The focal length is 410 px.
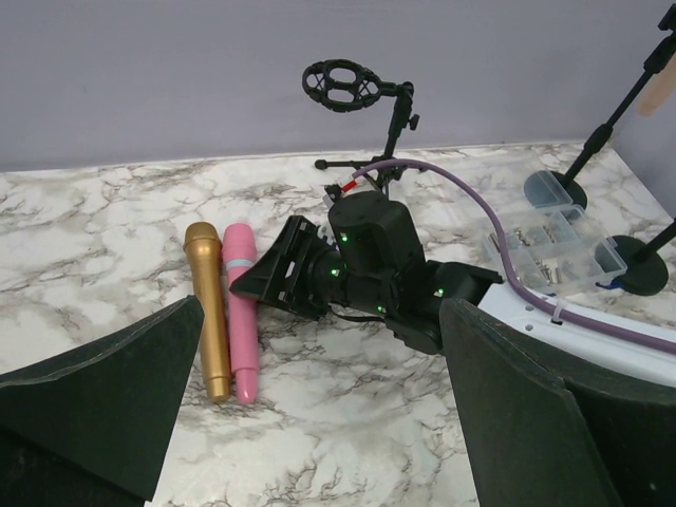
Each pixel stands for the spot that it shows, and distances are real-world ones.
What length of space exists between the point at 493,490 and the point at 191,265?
485 mm

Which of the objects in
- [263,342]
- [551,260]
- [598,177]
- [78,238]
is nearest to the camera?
[263,342]

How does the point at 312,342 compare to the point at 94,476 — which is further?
the point at 312,342

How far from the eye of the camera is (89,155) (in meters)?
0.628

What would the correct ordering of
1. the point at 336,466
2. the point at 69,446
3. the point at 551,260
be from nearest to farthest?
the point at 69,446 < the point at 336,466 < the point at 551,260

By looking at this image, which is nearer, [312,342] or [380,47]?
[312,342]

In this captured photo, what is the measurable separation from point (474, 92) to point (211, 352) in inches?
22.82

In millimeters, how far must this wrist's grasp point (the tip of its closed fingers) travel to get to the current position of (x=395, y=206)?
218

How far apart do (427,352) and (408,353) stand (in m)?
0.168

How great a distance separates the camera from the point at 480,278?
1.159ft

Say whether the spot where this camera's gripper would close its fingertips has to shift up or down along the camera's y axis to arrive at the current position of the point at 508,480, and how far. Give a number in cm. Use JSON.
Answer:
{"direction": "down", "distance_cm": 3.2}

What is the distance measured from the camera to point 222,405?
461mm

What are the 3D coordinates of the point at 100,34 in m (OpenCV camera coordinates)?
(-0.291, -0.272, 0.495)

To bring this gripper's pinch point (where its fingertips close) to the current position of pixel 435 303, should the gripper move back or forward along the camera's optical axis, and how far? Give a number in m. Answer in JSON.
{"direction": "forward", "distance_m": 0.204}

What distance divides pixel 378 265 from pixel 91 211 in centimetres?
45.8

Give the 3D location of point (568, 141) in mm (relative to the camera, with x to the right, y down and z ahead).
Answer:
(467, -241, 840)

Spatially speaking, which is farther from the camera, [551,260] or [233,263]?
[551,260]

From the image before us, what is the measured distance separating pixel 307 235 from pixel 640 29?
655mm

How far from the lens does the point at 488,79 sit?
674mm

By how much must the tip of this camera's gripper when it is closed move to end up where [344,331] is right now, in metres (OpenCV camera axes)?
(0.012, 0.074, 0.383)

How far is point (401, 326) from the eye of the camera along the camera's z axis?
1.195 feet

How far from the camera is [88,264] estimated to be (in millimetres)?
539

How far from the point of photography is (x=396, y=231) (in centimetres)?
34.6

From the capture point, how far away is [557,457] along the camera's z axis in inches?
2.86

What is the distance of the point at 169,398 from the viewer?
12.1cm

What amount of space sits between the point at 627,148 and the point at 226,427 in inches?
36.25

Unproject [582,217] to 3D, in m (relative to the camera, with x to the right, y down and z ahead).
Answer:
(0.416, -0.071, 0.707)
